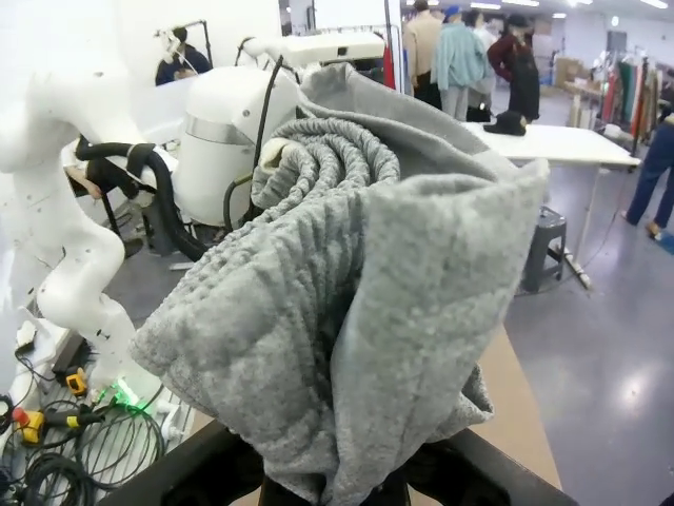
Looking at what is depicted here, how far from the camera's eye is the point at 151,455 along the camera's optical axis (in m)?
0.687

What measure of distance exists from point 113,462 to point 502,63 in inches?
159.81

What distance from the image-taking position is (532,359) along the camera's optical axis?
1677 millimetres

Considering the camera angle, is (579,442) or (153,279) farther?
(153,279)

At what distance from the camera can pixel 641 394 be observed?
4.440ft

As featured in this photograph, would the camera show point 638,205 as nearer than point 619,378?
No

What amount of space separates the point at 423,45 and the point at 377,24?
805 millimetres

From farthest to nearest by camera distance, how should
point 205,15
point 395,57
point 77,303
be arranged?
point 395,57 > point 205,15 > point 77,303

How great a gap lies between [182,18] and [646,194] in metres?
4.483

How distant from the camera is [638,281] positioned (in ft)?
6.574

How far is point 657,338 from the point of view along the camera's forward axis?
1599 mm

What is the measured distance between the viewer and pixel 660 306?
1.786 metres

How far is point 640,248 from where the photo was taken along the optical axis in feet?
7.546

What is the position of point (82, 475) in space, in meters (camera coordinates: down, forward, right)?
(0.459, 0.603, -0.553)

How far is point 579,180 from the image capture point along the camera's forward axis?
3.349 m

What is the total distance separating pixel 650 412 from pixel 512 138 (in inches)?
61.48

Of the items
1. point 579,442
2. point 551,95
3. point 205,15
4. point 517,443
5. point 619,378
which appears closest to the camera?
point 517,443

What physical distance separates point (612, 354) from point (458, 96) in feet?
9.317

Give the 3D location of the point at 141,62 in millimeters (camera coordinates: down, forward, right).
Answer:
(-1964, 3030, -1914)

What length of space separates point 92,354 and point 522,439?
3.596 ft

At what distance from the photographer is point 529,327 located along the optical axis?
1.867 m

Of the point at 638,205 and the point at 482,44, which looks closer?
the point at 638,205

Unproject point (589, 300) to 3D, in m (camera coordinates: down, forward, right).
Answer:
(0.223, 1.956, 1.520)
